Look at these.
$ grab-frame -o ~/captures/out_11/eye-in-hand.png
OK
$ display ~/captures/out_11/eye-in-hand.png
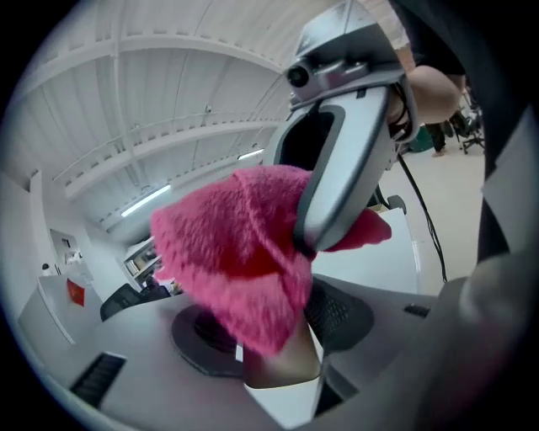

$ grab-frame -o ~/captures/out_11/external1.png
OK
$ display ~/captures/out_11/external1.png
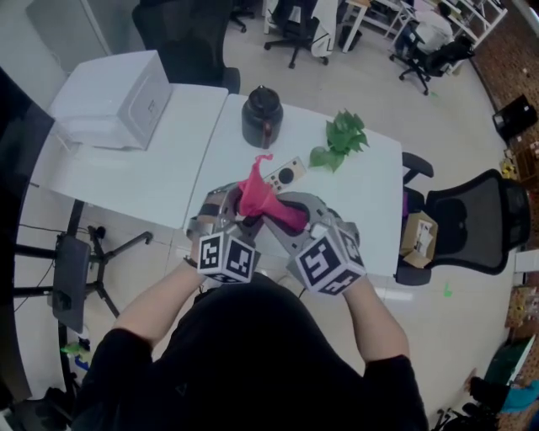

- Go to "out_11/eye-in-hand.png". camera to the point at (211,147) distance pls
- About 2.74 m.
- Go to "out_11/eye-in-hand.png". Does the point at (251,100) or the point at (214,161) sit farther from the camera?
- I'd go with the point at (214,161).
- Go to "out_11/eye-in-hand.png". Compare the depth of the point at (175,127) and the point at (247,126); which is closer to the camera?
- The closer one is the point at (175,127).
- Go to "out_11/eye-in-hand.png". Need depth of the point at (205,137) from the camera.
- 2.27 m.
